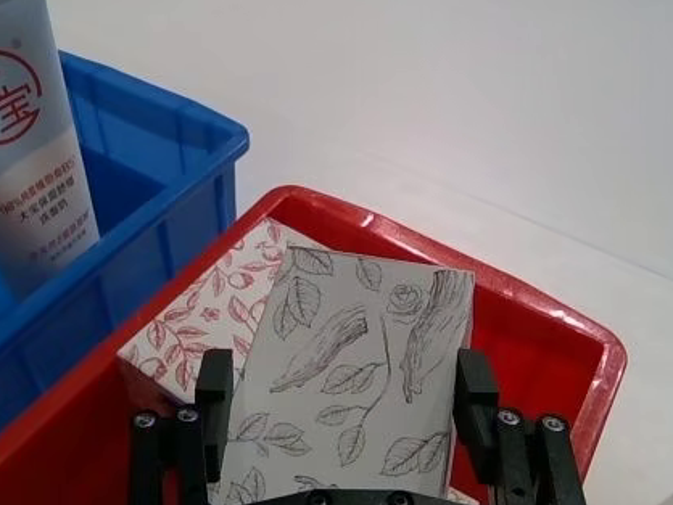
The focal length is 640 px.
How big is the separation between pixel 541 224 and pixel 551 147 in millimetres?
97

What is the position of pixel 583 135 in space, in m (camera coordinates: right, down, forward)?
(0.218, -0.104, 0.560)

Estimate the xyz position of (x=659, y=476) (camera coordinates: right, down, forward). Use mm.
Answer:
(171, 119, 352)

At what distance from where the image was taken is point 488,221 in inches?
19.10

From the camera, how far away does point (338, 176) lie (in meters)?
0.510

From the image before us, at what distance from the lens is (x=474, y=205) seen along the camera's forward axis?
495mm

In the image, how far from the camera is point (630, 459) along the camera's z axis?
1.173 feet

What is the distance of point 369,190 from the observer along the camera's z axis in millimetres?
502

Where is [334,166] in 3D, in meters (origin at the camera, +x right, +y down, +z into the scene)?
(-0.002, -0.071, 0.516)

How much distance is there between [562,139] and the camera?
55.5 centimetres

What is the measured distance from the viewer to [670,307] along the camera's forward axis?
0.438 meters

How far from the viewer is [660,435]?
1.210ft

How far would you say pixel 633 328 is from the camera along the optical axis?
1.383 ft
